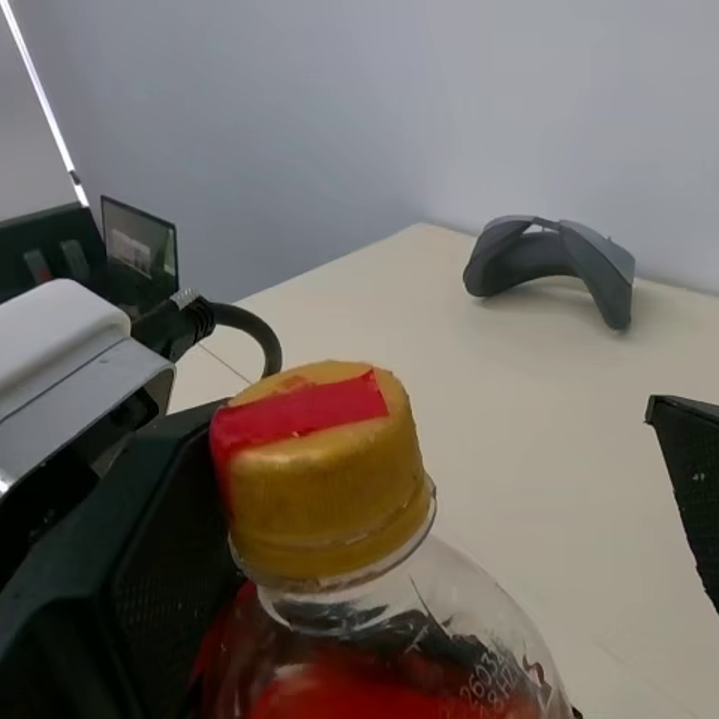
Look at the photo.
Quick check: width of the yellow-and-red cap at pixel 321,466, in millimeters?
26 millimeters
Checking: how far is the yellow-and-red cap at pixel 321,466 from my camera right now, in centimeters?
7.0 centimeters
